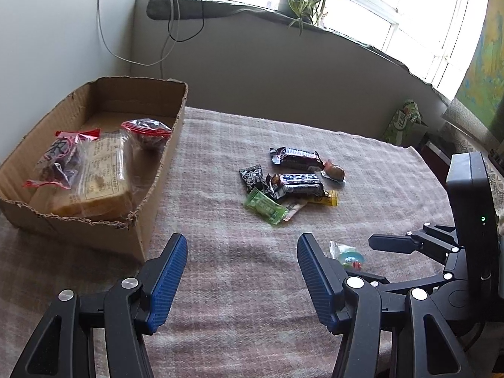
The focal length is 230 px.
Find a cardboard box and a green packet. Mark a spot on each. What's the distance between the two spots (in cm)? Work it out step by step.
Cardboard box: at (106, 102), depth: about 32.2 cm
Green packet: at (258, 201), depth: about 25.5 cm
Difference in the image plane: about 28.9 cm
Depth difference = 32.2 - 25.5 = 6.7 cm
Total distance = sqrt(difference in the image plane^2 + depth difference^2) = sqrt(28.9^2 + 6.7^2) = 29.7 cm
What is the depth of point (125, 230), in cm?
13.6
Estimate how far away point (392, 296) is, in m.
0.07
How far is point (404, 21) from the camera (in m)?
1.19
